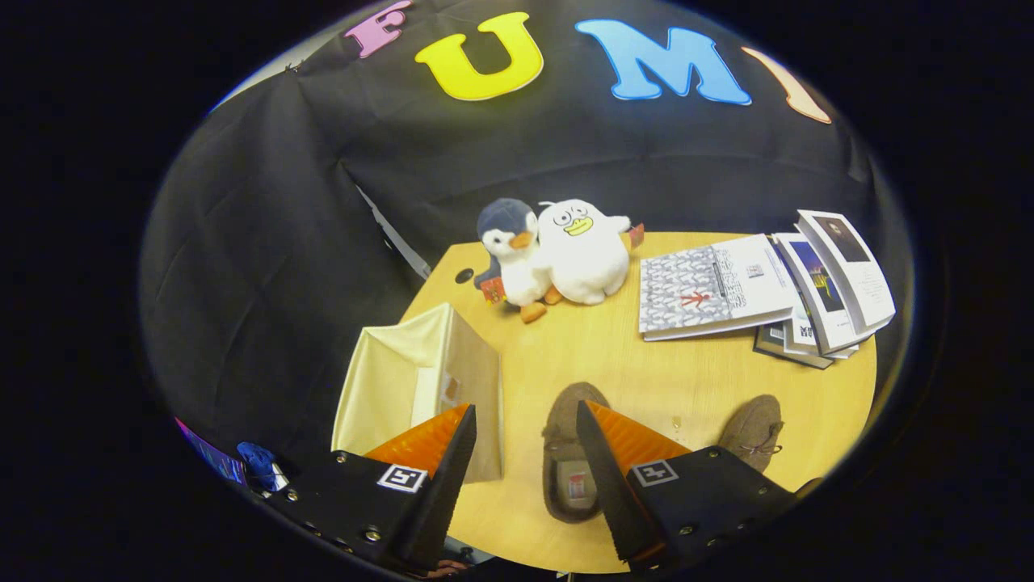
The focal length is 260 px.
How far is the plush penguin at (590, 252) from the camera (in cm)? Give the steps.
Actual size ≈ 15.0 cm
Edges: (540, 246), (629, 257)
Size in pixels = √((629 − 540)² + (257 − 246)²) = 90 px
Depth = focal length × actual size ÷ size in pixels = 260 × 15.0 ÷ 90 = 43.3 cm
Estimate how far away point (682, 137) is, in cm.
40.0
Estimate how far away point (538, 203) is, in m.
0.673
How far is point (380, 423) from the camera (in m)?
0.331
